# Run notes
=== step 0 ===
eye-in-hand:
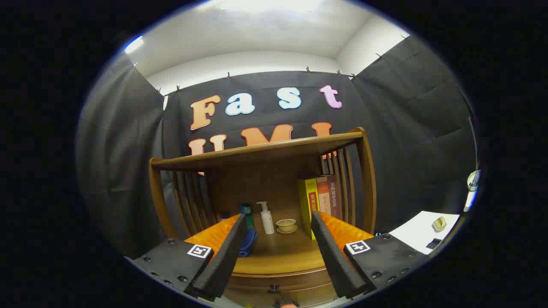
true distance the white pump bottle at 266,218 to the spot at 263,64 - 162.0 cm
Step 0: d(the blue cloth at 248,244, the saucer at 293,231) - 22.5 cm
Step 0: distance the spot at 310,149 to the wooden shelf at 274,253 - 43.9 cm
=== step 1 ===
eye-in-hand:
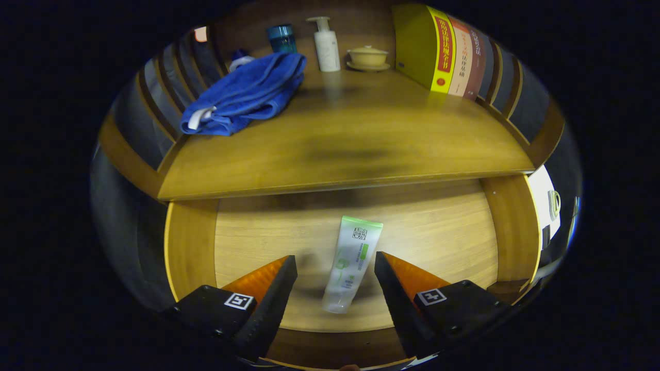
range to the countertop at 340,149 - 11.1 cm
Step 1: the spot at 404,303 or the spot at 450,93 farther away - the spot at 450,93
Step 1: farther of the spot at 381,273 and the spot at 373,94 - the spot at 373,94
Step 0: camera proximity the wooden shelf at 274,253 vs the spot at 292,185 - the wooden shelf at 274,253
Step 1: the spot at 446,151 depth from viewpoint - 10.4 cm
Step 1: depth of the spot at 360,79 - 17.1 cm
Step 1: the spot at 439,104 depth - 13.5 cm
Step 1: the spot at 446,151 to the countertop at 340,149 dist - 8.1 cm
